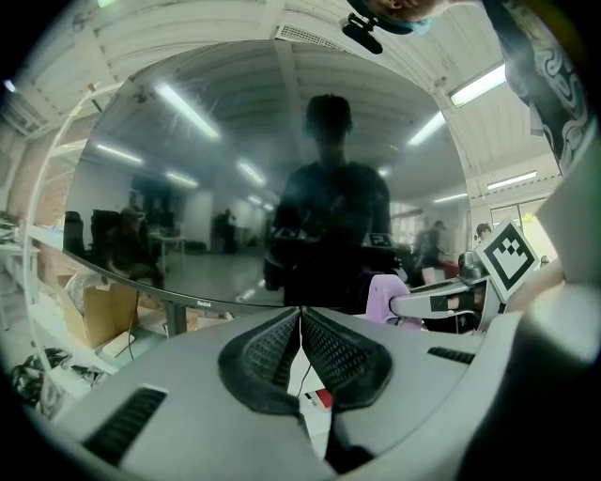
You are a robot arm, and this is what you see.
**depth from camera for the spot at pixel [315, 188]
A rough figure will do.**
Around 19 cm

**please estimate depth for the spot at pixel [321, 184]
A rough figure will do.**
Around 19 cm

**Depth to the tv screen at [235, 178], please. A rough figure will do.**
Around 19 cm

